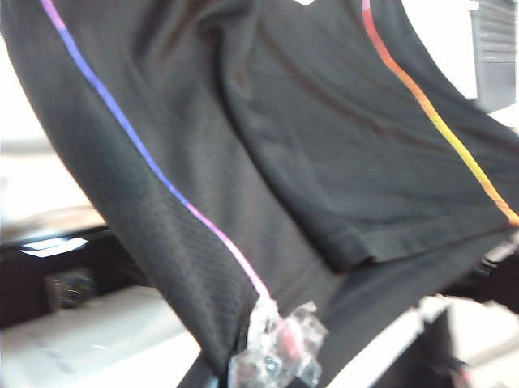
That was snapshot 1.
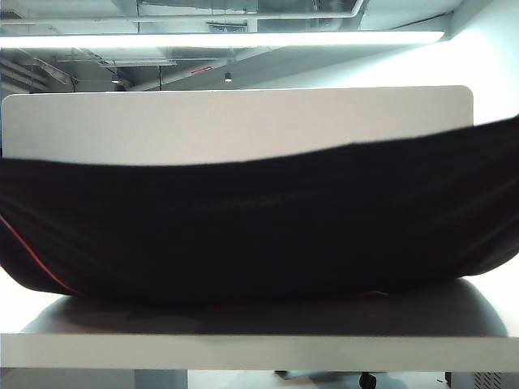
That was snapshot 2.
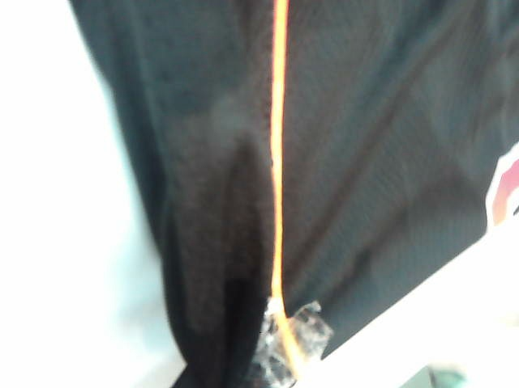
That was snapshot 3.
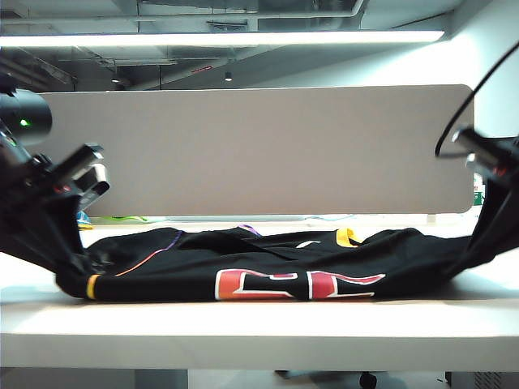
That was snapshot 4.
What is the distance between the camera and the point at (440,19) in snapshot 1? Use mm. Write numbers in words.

five hundred thirty-eight millimetres

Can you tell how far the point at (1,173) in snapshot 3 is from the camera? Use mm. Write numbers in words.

eighty-five millimetres

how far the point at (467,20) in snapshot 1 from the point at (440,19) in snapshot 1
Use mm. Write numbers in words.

one hundred thirty-three millimetres

